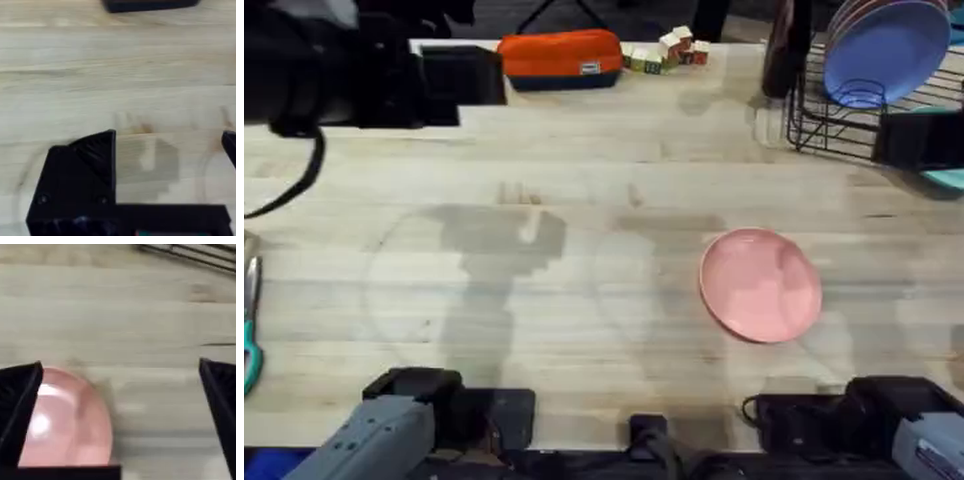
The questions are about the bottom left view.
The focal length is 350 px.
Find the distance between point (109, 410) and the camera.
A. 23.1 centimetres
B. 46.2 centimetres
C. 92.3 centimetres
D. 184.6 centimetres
B
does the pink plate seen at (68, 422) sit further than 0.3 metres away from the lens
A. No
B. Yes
B
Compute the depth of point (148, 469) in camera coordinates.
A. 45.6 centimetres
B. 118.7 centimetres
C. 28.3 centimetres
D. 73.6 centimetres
A
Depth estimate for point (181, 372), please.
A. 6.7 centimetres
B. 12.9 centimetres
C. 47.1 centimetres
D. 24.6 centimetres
C
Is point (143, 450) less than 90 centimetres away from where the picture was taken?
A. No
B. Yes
B
